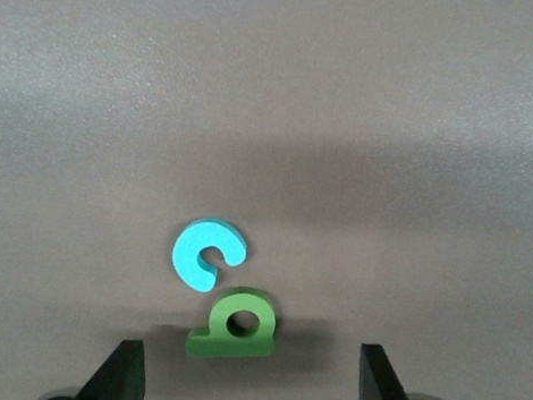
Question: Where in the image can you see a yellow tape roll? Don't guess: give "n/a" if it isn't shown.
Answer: n/a

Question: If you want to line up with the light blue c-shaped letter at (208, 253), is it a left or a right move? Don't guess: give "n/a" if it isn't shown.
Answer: left

